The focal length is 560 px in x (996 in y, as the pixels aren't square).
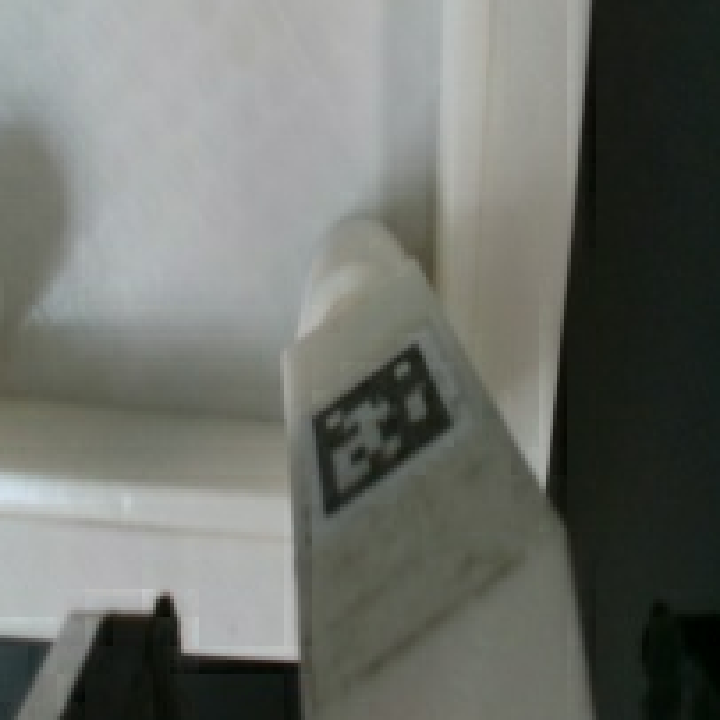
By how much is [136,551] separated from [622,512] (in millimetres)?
140

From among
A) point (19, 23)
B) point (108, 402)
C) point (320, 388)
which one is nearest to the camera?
point (320, 388)

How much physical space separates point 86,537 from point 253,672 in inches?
2.45

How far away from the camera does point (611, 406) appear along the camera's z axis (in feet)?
0.537

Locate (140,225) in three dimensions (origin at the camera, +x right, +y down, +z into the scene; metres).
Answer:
(-0.059, -0.020, 0.152)

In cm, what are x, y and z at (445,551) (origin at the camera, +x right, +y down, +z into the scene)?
(1.0, 1.3, 6.6)

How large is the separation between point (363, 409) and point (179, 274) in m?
0.083

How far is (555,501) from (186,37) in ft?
0.419

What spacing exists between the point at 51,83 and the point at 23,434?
5.2 centimetres

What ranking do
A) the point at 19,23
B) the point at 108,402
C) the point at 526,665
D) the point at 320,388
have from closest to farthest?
the point at 526,665 → the point at 320,388 → the point at 19,23 → the point at 108,402

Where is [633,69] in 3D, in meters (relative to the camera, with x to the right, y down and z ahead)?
(0.071, -0.043, 0.144)

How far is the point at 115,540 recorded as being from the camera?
0.143 metres

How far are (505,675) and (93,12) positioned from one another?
13.3 cm

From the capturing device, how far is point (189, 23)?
0.463 feet

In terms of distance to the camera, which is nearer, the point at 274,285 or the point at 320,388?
the point at 320,388

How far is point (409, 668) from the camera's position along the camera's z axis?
6.1 centimetres

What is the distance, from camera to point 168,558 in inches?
5.64

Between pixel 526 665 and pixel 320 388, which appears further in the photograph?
pixel 320 388

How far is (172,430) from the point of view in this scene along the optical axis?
0.157 meters

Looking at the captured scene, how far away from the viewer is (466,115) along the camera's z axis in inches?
4.71

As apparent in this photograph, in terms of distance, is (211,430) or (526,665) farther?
(211,430)

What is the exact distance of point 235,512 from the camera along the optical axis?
14.1 centimetres

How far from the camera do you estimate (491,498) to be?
68 millimetres
